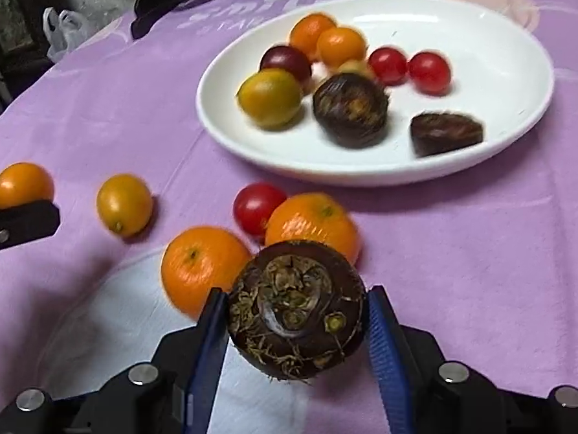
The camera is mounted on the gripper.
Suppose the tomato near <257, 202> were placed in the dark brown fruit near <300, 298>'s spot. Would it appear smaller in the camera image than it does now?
No
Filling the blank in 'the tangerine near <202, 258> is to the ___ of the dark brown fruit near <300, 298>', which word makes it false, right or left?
Right
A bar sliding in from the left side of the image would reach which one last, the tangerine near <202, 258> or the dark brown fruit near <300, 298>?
The dark brown fruit
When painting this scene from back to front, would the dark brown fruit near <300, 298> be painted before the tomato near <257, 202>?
No
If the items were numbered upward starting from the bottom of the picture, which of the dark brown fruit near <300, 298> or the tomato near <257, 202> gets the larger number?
The tomato
